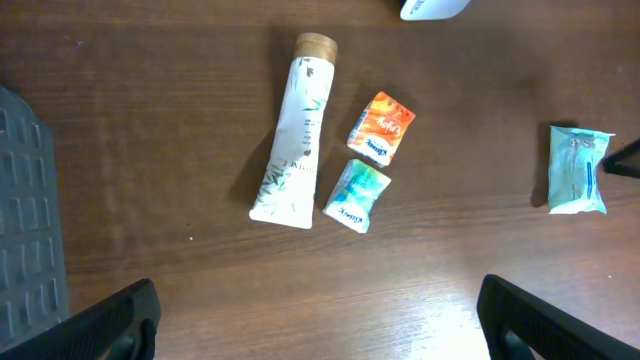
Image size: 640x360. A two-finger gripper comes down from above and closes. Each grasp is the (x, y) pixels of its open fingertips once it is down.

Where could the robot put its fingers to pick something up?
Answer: [[267, 126], [324, 138]]

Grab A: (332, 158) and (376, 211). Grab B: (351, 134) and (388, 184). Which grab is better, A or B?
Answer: A

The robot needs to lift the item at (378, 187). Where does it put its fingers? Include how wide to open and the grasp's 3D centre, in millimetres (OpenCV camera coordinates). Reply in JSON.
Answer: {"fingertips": [[328, 181], [374, 208]], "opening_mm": 66, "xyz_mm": [37, 16, 390]}

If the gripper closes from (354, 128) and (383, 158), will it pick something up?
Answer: No

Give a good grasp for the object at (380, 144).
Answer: [[350, 114], [400, 146]]

